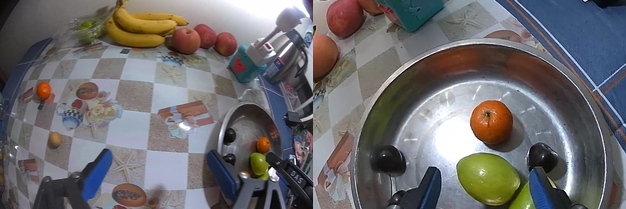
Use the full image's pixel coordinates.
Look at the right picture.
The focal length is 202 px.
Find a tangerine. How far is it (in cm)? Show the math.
Pixel: (491, 121)
Endpoints: (491, 99), (491, 145)
Size in the image = 145 - 99 = 46 px
True size ≈ 3.7 cm
Distance = focal length · true size / size in the image = 202 · 3.7 / 46 = 16.2 cm
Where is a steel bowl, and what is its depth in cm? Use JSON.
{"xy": [593, 124], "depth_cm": 14.7}
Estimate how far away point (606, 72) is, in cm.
19.1
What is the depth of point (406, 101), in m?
0.200
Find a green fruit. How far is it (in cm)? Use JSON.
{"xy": [488, 178], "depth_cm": 14.1}
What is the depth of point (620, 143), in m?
0.164
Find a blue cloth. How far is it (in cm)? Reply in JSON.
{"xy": [566, 2], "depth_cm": 23.4}
